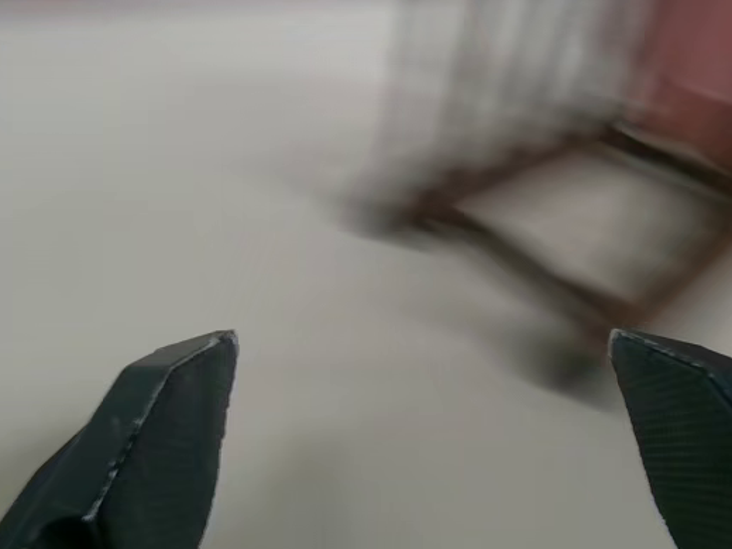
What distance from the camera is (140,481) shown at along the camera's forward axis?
63 mm

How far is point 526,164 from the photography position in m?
0.264

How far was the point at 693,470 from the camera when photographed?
75mm

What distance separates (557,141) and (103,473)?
0.282m

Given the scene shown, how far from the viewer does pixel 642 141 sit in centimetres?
32.2

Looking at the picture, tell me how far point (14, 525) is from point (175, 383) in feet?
0.080

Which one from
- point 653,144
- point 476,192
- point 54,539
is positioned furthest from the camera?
point 653,144

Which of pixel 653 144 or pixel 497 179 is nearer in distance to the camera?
pixel 497 179

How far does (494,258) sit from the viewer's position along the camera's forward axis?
0.224 metres

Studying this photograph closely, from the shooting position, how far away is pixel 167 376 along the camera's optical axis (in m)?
0.073

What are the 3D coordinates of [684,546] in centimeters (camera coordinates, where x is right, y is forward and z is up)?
(4.6, 7.8, -4.0)

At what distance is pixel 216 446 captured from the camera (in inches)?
3.49

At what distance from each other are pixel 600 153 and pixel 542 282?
136mm

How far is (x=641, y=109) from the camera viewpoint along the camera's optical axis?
319mm

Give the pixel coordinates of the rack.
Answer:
(557, 227)

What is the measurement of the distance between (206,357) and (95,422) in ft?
0.074

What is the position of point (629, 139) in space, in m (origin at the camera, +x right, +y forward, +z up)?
(0.153, 0.322, 0.079)
